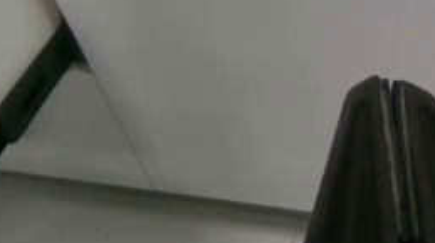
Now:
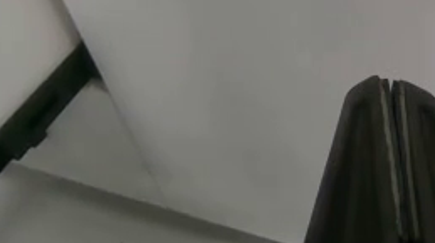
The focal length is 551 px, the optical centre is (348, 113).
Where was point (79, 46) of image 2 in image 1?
[61, 26]
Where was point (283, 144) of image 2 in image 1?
[270, 101]
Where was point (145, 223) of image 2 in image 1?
[129, 213]
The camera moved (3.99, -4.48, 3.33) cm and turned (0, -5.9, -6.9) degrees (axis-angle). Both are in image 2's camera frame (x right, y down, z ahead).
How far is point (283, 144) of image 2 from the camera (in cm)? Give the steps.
Same point in image 1: (270, 101)
Lens distortion: small
Without the rotation = (270, 101) rotated by (0, 5.9, 6.9) degrees = (329, 95)
Parallax in y = 95 − 144 = -49 px
Pixels from centre = 95 − 113 = -18 px
Depth = (focal length × move down − pixels from centre × move ahead) ÷ parallax = (551 × (-4.48) − (-18) × 3.33) ÷ (-49) = (-2468.48 − (-59.94)) ÷ (-49) = -2408.54 ÷ (-49) = 49.2 cm
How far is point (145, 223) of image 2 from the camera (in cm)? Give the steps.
Same point in image 1: (129, 213)
Lens distortion: small
Without the rotation = (129, 213) rotated by (0, 5.9, 6.9) degrees = (182, 187)
Parallax in x = 182 − 145 = 37 px
Pixels from centre = 182 − 348 = -166 px
Depth = (focal length × move right − pixels from centre × move ahead) ÷ parallax = (551 × 3.99 − (-166) × 3.33) ÷ 37 = (2198.49 − (-552.78)) ÷ 37 = 2751.27 ÷ 37 = 74.4 cm
